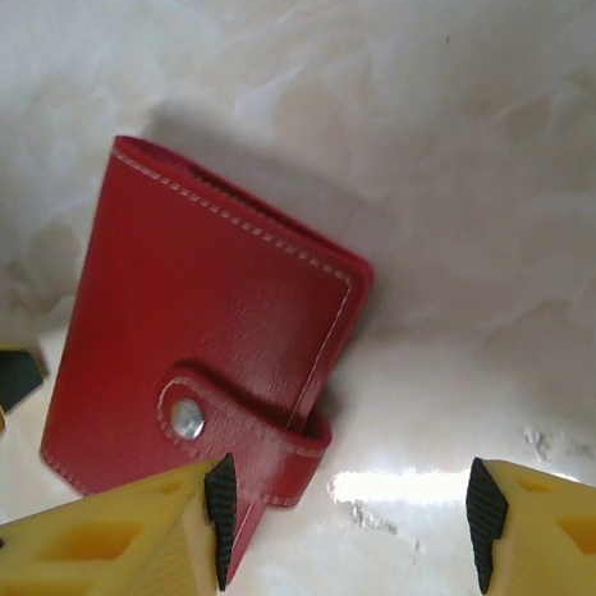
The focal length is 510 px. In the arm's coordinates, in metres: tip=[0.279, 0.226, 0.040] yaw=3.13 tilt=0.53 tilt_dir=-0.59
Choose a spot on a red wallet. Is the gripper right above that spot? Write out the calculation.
Red wallet: at (215, 313)
Going straight down, the gripper lands at: (406, 423)
Error right in the image ≈ -0.041 m
Error up in the image ≈ 0.027 m
Image right, in the arm's axes = (cos(yaw), sin(yaw)) = (cos(3.13), sin(3.13)) = (-1.000, 0.012)
Image up, in the arm's axes = (-sin(yaw), cos(yaw)) = (-0.012, -1.000)
Move = error right × image right + error up × image up = -0.041 × (-1.000, 0.012) + 0.027 × (-0.012, -1.000) = (0.041, -0.027) m
Target = tip + move = (0.279, 0.226) + (0.041, -0.027) = (0.320, 0.199) m
Length of the move = √(0.041² + (-0.027)²) = 0.049 m
Lined up (within 0.02 m)? 0.049 ≥ 0.02, so no
